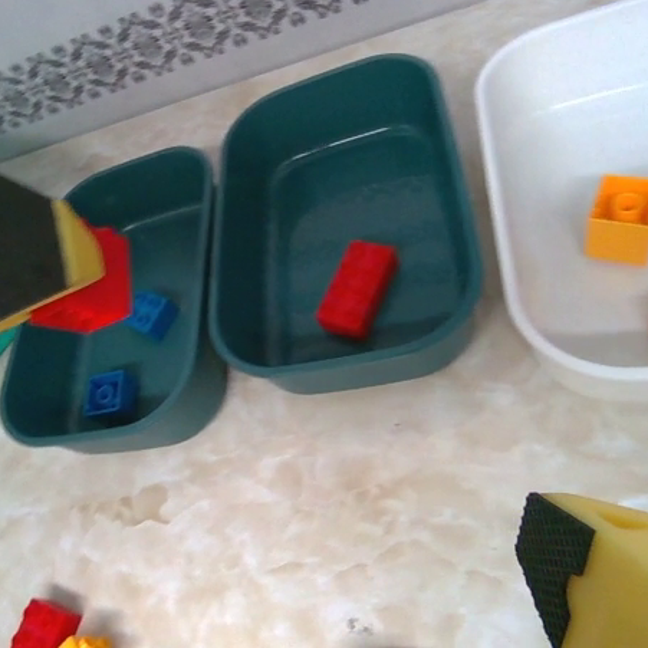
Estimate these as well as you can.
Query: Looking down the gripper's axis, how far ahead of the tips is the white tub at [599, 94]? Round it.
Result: 0.33 meters
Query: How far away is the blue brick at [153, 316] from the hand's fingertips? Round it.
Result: 0.36 meters
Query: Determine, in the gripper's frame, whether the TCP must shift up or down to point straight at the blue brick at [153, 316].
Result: Down
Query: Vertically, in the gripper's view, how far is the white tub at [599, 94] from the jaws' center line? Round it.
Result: Up 0.04 meters
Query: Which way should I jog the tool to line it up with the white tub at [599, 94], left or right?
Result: Right
